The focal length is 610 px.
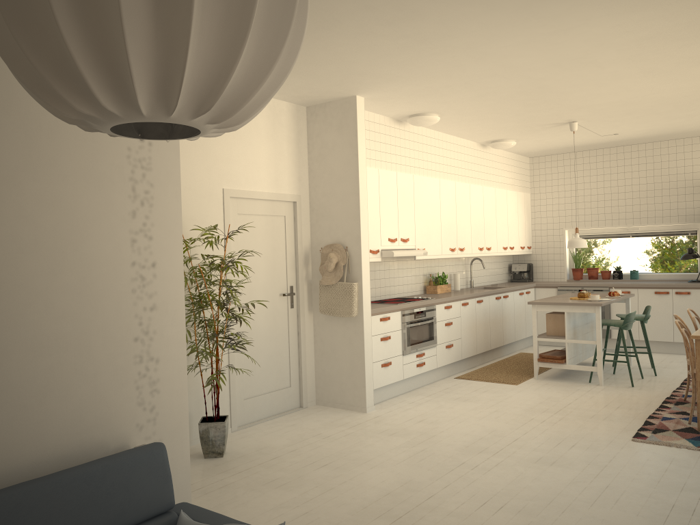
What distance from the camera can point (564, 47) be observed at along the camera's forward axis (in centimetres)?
439

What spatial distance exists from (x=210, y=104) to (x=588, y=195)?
9009mm

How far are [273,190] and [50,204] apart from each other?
11.2ft

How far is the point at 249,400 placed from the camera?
17.3 ft

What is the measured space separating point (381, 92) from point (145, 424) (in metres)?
3.88

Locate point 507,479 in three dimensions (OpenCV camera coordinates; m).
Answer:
(0.99, 1.40, 3.82)

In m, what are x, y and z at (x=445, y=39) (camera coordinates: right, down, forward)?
(0.65, -1.49, 4.14)

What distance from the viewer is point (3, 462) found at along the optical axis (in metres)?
2.00

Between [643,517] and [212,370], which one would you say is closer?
[643,517]

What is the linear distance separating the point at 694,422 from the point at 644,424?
41 centimetres

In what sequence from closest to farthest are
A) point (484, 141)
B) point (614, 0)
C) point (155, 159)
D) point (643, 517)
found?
point (155, 159)
point (643, 517)
point (614, 0)
point (484, 141)

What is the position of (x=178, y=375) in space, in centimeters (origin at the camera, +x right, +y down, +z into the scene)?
(-72, 50, 255)

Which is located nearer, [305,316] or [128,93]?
[128,93]

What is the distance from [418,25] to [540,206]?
6.26 m

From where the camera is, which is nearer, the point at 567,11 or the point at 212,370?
the point at 567,11

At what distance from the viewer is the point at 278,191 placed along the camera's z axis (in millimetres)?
5562

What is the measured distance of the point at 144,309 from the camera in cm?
243

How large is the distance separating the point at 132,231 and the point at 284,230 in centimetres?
328

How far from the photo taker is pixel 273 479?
3.95 meters

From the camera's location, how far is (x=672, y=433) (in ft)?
15.1

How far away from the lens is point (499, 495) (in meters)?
3.57

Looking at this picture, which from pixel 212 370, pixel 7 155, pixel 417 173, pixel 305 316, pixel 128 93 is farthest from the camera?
pixel 417 173

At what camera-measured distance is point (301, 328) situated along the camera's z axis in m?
5.75
